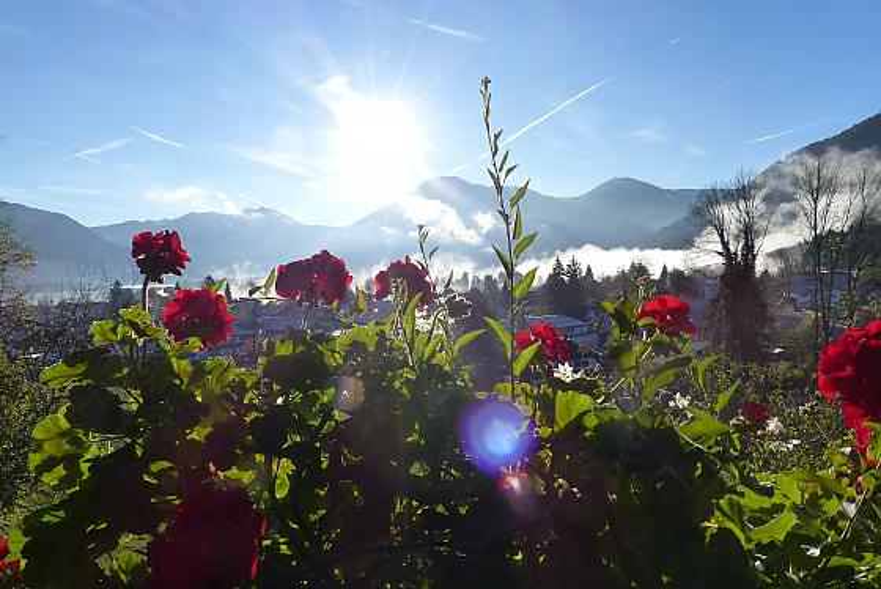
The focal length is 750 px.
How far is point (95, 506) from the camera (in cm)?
78.1
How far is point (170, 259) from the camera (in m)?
1.011
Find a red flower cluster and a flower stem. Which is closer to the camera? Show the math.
Red flower cluster: at (313, 279), depth ≈ 99.0 cm
Flower stem: at (508, 235), depth ≈ 79.5 cm
Comparison: 79.5 < 99.0
Closer: flower stem
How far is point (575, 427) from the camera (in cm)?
76.8
